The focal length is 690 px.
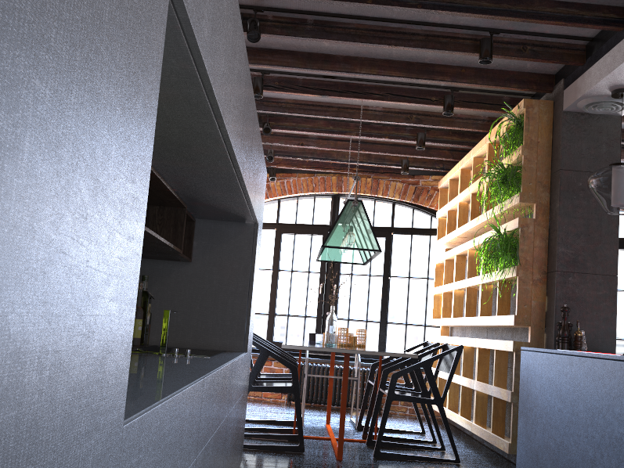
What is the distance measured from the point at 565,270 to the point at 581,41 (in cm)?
143

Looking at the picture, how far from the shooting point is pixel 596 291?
4.43 meters

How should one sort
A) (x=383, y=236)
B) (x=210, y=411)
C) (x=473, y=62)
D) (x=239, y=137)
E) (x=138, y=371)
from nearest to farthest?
(x=138, y=371) → (x=210, y=411) → (x=239, y=137) → (x=473, y=62) → (x=383, y=236)

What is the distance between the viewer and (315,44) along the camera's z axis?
15.2 ft

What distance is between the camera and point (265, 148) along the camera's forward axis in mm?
7316

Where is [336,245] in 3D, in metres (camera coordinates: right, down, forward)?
(0.18, 0.09, 5.21)

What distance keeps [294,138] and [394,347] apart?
38.9m

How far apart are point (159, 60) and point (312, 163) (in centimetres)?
674

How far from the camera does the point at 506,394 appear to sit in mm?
4586

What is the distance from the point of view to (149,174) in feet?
3.52

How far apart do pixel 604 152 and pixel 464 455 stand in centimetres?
241

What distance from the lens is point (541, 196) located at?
4661 millimetres

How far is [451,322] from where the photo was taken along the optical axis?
6.36 m

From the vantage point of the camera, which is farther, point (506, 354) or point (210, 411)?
point (506, 354)

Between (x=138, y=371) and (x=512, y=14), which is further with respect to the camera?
(x=512, y=14)

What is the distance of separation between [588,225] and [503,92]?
1282 millimetres

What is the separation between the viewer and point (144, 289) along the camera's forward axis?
369 centimetres

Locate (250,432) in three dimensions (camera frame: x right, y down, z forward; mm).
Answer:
(-490, 1575, 5496)

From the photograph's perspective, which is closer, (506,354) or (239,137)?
(239,137)

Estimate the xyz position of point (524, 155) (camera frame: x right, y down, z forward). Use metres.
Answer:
(1.45, -0.53, 4.70)

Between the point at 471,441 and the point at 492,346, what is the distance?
1.30 metres

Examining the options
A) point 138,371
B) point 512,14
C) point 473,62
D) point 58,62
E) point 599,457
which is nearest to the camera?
point 58,62

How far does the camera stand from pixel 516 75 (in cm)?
479
